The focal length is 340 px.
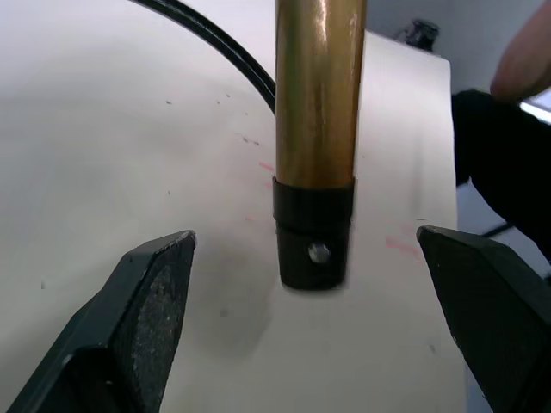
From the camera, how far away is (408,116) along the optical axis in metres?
0.311

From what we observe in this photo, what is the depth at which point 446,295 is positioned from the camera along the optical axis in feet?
0.288

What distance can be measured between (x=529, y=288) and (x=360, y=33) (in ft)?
0.212

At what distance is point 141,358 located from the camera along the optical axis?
64mm

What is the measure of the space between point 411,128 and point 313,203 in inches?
9.60

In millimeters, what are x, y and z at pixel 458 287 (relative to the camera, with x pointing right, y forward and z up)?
(44, 82, -20)

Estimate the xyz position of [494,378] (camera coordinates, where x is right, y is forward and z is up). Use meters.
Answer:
(0.045, 0.069, -0.035)

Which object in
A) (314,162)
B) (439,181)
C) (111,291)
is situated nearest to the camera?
(111,291)

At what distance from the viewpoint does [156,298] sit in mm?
71

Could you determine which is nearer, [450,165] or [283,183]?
[283,183]

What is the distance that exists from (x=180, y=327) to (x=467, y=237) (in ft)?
0.251

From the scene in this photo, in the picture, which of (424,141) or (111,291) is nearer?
(111,291)

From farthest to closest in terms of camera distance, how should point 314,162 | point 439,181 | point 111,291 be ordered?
point 439,181 → point 314,162 → point 111,291

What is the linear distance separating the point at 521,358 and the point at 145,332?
0.071 m

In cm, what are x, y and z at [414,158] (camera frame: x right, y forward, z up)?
(10.3, 25.2, 3.6)

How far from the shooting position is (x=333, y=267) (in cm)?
9.2

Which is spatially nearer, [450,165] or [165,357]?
[165,357]

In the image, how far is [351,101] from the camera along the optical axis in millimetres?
82

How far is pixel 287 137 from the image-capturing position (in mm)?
87

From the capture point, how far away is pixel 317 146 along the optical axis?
0.085m

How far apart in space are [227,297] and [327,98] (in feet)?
0.253

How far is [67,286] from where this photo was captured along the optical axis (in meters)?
0.119
